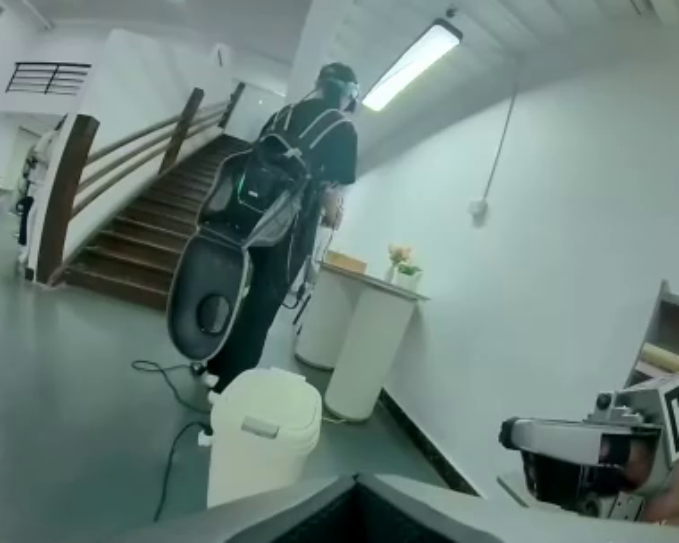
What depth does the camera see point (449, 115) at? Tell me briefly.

Maybe 2.31 m.

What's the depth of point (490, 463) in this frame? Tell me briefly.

Maybe 0.81 m.

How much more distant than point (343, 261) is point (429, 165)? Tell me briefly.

Roughly 0.34 m.

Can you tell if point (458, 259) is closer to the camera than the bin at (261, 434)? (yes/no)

No.

